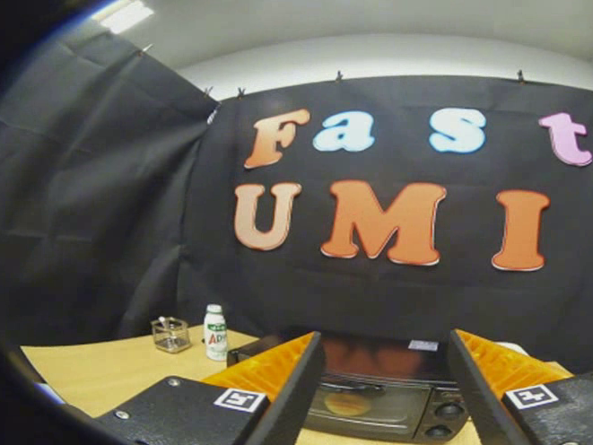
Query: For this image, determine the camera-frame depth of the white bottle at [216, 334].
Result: That's 0.716 m.
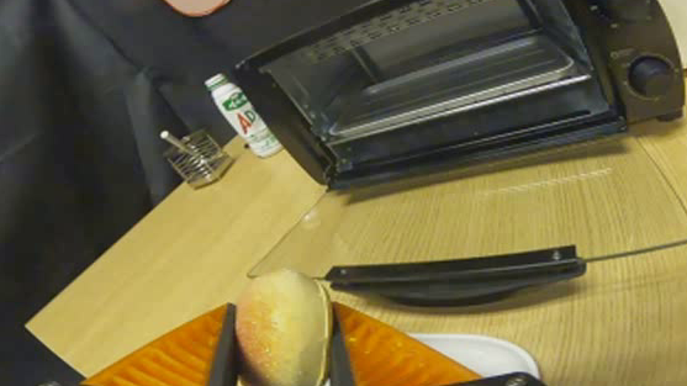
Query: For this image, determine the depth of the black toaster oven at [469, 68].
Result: That's 0.371 m.
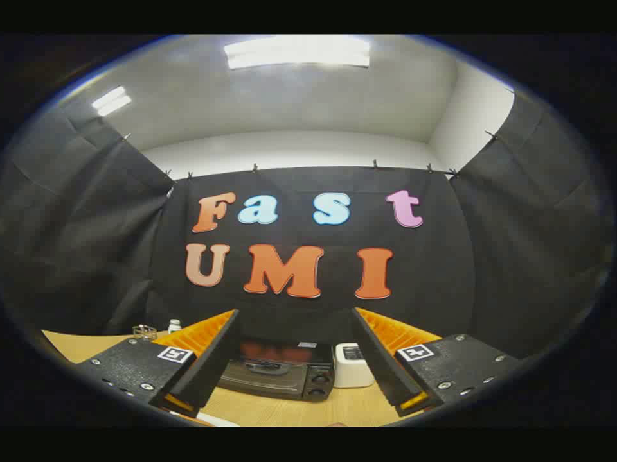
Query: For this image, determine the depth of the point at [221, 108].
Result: That's 1.638 m.
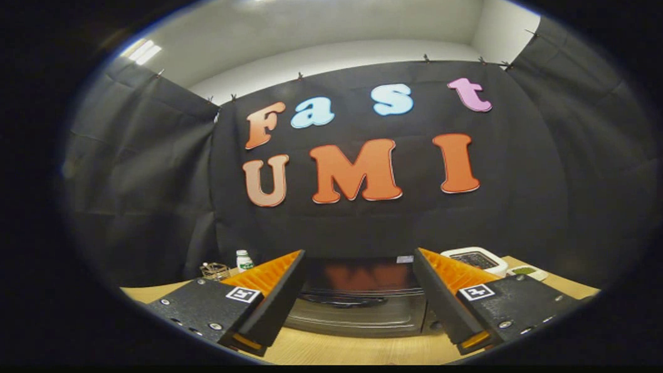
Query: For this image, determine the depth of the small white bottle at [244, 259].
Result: That's 0.623 m.
